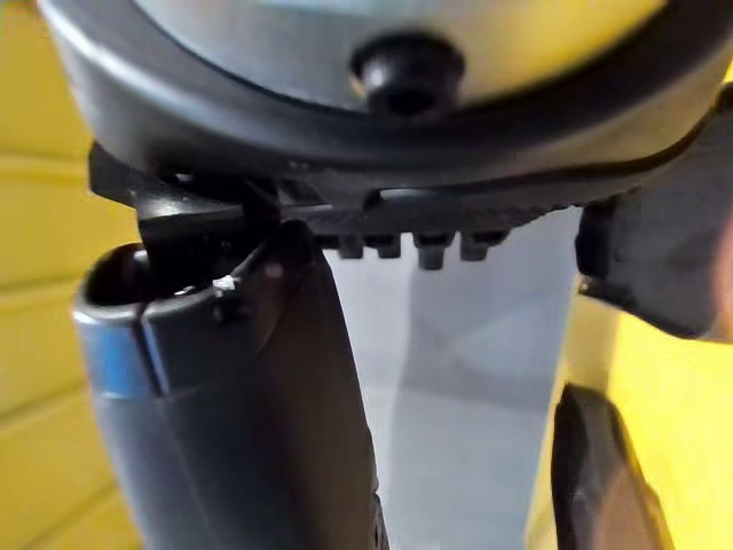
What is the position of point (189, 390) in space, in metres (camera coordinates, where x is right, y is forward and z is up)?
(-0.026, 0.049, -0.016)

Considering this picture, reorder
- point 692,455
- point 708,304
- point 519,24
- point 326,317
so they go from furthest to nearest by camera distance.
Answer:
point 692,455, point 708,304, point 326,317, point 519,24

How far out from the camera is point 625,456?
7.84 inches

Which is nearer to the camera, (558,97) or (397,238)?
(558,97)

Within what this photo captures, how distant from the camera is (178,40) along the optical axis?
0.055 meters

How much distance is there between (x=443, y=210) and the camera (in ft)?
0.234

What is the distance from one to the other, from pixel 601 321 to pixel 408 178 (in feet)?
0.440

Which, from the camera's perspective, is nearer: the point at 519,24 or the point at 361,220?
the point at 519,24

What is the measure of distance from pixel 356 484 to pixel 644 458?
0.175 metres

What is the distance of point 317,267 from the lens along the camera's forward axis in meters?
0.067

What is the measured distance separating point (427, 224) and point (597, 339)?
124 millimetres

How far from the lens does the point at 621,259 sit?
0.390 feet

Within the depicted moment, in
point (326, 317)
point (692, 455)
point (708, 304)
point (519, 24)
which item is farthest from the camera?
point (692, 455)

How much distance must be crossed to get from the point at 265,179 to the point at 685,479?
0.199 metres

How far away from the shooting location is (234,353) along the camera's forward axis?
0.166ft

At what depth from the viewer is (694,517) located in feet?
0.439

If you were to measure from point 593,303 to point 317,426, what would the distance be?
132 millimetres

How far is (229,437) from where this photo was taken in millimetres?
52

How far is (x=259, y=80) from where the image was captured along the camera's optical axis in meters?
0.058

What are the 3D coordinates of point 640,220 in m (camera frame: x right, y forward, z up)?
(0.084, 0.109, 0.019)

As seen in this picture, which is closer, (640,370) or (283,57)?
(283,57)

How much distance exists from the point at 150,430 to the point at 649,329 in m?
0.150

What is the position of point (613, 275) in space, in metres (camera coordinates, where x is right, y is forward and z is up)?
(0.085, 0.123, 0.002)
